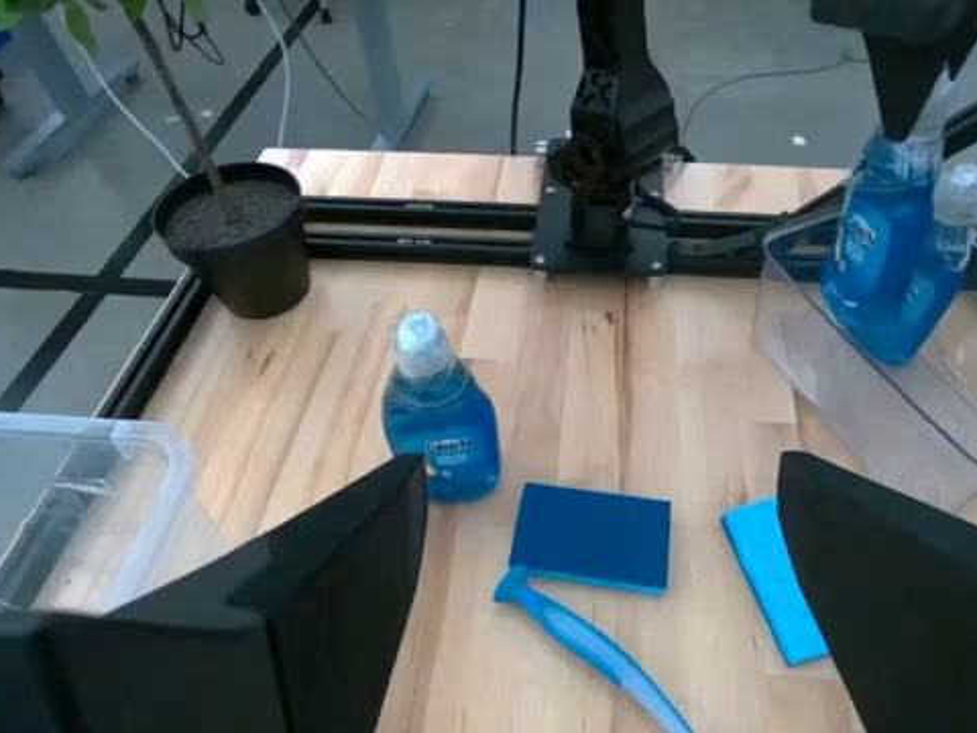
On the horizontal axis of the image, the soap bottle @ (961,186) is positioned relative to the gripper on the right.
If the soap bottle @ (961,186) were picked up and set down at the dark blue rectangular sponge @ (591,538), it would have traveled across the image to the left.
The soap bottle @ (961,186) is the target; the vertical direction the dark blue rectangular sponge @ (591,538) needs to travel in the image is up.
